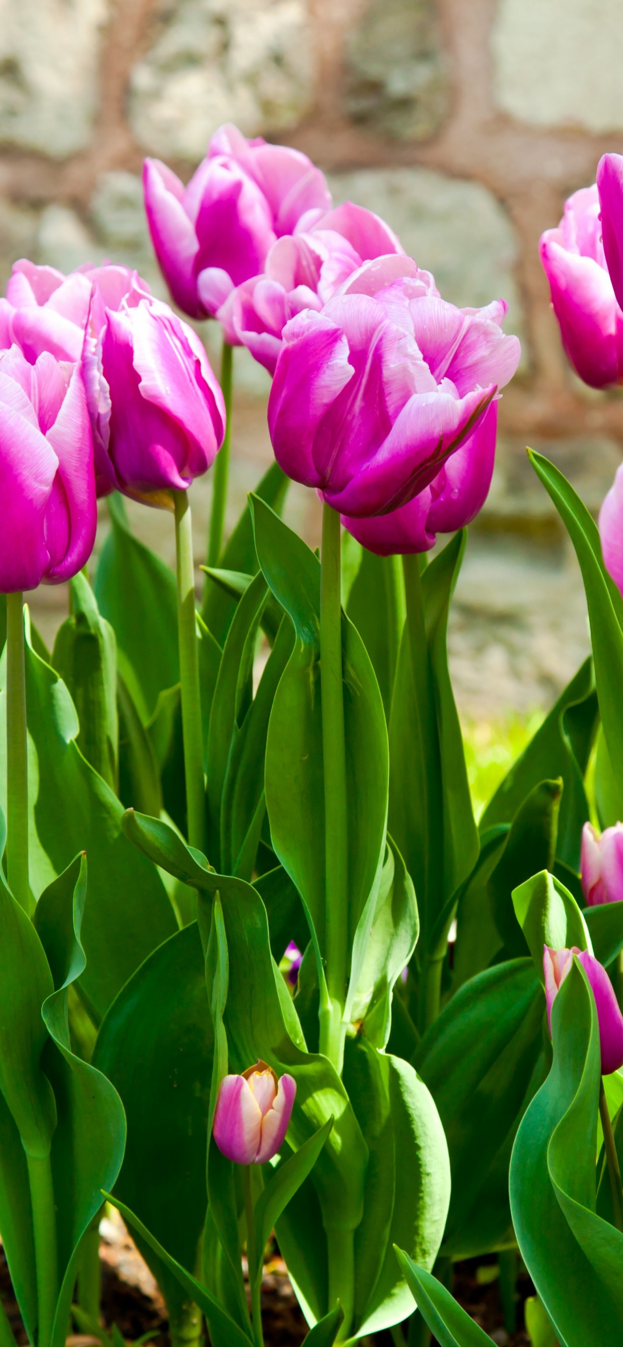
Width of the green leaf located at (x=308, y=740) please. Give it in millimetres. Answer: around 36 mm
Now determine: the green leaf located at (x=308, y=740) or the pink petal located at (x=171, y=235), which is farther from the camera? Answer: the pink petal
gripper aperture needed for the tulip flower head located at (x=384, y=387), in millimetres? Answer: around 73 mm
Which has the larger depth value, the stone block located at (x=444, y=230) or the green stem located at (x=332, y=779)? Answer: the stone block
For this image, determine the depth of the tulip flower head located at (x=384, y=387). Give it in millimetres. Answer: around 502 mm
